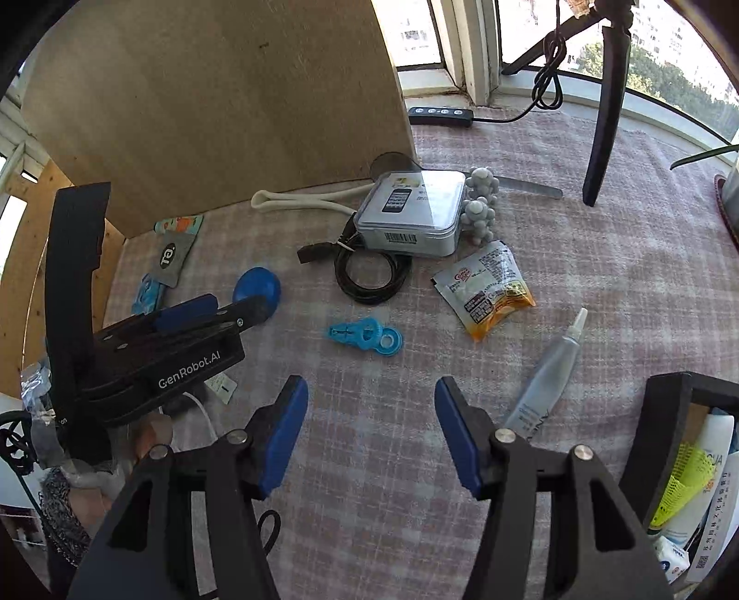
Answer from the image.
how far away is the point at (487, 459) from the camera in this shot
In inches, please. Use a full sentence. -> Along the camera's viewing axis, the point at (487, 459) is 2.6 in out.
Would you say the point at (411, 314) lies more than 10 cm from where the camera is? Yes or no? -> yes
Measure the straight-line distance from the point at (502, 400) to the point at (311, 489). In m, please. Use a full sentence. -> As the crow flies, the point at (502, 400) to the point at (311, 489) is 0.157 m.
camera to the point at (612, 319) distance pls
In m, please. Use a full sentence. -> From the viewpoint of this photo, the point at (612, 319) is 0.154 m away.
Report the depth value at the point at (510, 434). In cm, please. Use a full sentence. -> From where the picture was taken, the point at (510, 434) is about 7.4 cm away.
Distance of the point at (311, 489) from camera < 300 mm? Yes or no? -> yes
